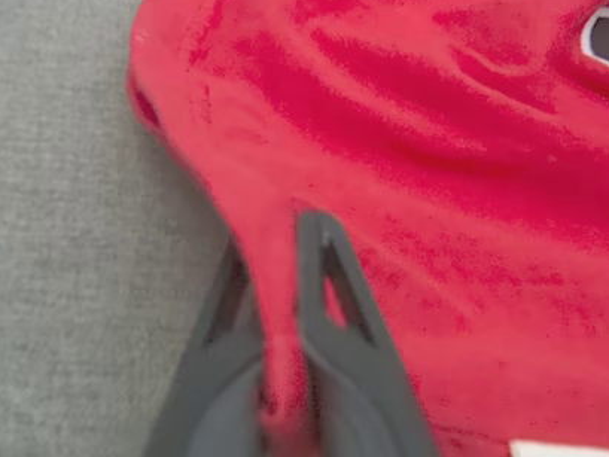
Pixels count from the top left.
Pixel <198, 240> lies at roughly 5.6 inches from the camera.
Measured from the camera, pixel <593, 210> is 6.6 inches away.
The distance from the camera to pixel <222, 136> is 6.0 inches.
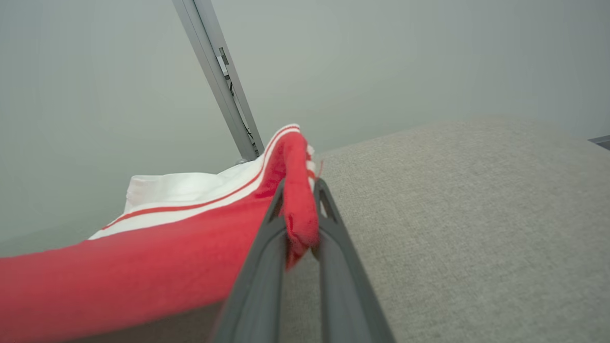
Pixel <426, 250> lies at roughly 7.3 inches from the camera.
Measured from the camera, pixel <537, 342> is 5.0 inches away.
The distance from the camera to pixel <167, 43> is 19.7 inches.
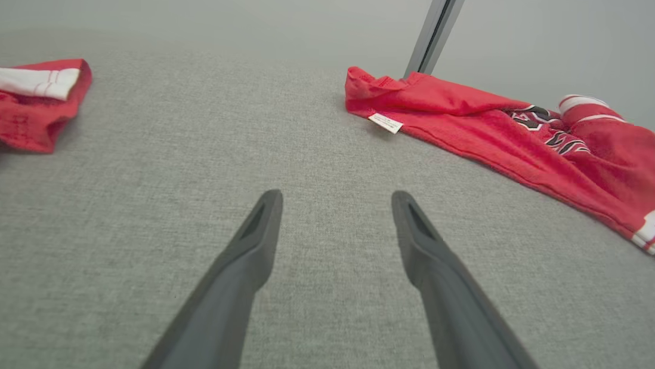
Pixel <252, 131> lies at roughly 8.7 inches from the camera.
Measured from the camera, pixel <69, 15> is 23.8 inches away.
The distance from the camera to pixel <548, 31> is 23.9 inches.
